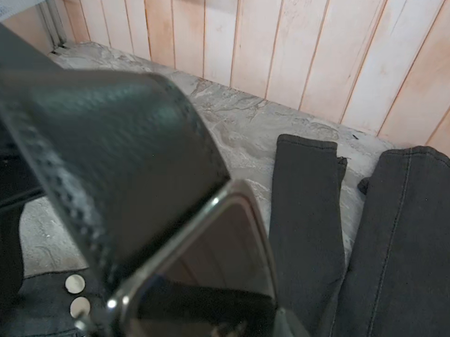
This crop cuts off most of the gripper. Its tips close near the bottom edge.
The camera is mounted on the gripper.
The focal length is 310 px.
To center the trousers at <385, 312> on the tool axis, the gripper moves 0.196 m right and 0.215 m down.
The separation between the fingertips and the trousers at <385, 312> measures 0.339 m.
